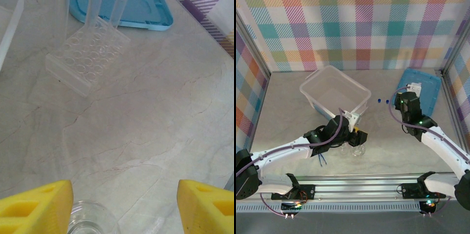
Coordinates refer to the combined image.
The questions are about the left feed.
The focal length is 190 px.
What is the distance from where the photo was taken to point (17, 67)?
0.937 feet

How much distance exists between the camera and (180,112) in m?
0.354

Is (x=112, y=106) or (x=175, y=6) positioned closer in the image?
(x=112, y=106)

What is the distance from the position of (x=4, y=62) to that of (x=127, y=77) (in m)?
0.195

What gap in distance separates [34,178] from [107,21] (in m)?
0.318

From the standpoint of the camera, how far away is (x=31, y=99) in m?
0.272

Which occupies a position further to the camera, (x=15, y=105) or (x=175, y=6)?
(x=175, y=6)

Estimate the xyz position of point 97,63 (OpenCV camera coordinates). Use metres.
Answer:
(-0.030, -0.085, 0.304)

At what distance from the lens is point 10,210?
69 millimetres

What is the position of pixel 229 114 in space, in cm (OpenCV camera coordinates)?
(24.1, -0.5, 39.8)

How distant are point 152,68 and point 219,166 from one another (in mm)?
220

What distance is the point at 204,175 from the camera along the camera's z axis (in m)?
0.313

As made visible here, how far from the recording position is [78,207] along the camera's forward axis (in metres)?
0.234

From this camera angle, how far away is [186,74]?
40.5 centimetres

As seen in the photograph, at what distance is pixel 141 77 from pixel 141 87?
0.075 ft

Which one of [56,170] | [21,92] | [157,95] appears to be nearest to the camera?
[56,170]

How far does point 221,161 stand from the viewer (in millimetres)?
337
